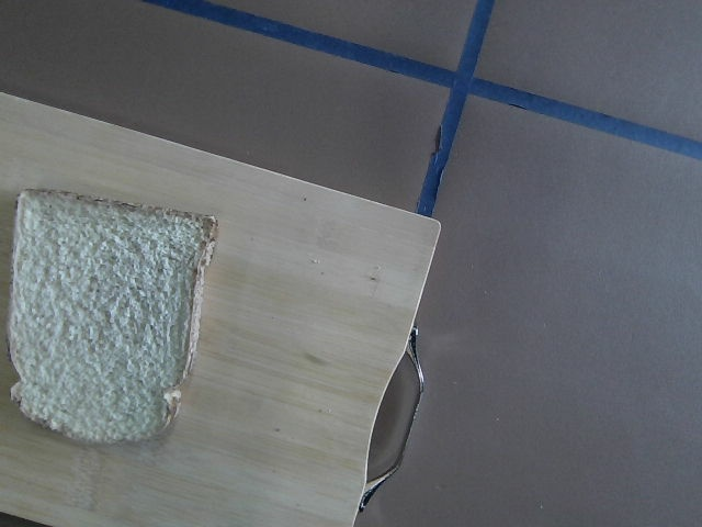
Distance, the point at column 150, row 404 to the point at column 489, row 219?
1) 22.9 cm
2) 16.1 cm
1) 22.9 cm
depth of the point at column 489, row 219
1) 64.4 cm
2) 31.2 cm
2) 31.2 cm
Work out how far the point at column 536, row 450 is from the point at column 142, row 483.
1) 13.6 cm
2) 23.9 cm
2) 23.9 cm
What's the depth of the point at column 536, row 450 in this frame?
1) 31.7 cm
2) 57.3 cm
1) 31.7 cm
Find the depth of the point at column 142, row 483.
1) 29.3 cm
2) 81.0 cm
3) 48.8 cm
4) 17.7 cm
1) 29.3 cm
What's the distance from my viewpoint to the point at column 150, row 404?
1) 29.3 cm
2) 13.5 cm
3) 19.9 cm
1) 29.3 cm
